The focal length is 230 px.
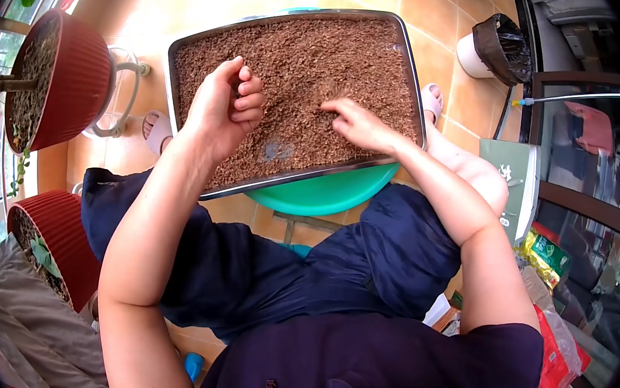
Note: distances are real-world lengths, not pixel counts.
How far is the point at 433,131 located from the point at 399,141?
334 millimetres

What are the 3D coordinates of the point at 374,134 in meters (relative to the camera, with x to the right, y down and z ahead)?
(0.109, -0.100, 0.375)

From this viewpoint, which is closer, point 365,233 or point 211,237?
point 211,237

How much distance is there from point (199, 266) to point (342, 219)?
54.9 cm

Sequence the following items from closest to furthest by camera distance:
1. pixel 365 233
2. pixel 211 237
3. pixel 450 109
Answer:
pixel 211 237, pixel 365 233, pixel 450 109

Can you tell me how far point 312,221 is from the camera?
0.730m

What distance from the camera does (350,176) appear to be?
0.571m

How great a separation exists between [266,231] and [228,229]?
29.3cm

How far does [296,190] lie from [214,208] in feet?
1.022

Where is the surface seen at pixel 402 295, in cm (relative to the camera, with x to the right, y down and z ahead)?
(17.5, 19.2, 39.0)

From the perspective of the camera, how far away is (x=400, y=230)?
1.400 feet

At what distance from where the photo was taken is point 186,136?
8.16 inches

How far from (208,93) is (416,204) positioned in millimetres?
415

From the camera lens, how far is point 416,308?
0.400 m

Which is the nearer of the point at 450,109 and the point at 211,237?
the point at 211,237

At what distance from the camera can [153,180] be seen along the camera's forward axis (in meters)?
0.205

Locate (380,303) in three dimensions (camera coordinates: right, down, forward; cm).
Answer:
(12.7, 19.5, 37.3)

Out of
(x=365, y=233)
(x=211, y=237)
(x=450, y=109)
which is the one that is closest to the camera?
(x=211, y=237)

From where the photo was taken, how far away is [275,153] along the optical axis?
516 mm

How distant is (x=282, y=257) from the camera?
470mm

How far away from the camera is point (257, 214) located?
72.9 cm

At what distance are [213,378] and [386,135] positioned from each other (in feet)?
1.395
